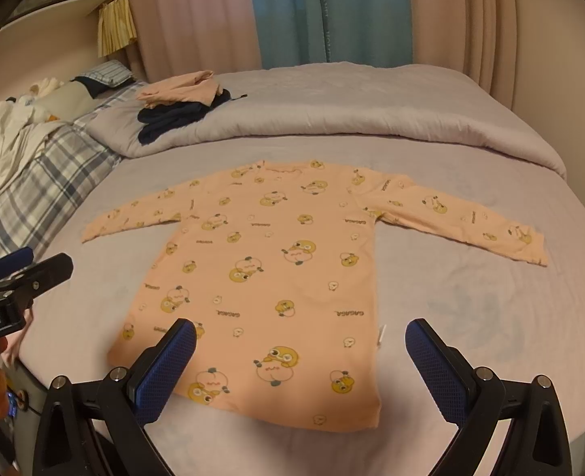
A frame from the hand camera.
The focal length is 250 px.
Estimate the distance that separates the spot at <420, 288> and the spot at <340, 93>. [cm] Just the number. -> 55.9
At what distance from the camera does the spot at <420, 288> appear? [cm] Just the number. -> 25.2
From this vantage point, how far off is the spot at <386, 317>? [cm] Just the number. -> 23.4
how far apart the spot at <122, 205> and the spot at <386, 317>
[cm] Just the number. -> 53.2
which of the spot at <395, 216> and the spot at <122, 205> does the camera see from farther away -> spot at <122, 205>
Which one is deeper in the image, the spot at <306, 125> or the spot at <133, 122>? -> spot at <133, 122>
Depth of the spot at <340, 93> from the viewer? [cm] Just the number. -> 58.7
